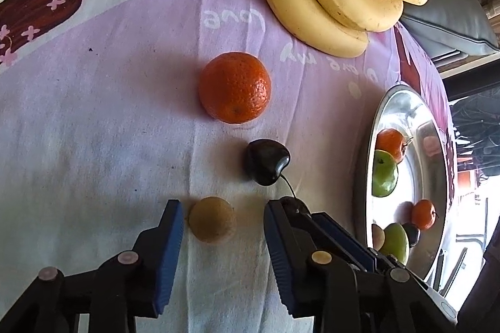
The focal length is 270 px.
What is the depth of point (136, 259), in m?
0.071
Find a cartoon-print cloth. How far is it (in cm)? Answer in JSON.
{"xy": [41, 50], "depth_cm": 11.2}
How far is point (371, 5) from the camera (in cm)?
18.0
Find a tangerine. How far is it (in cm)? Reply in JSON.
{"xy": [235, 82], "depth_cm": 12.9}
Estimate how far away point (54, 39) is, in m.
0.115
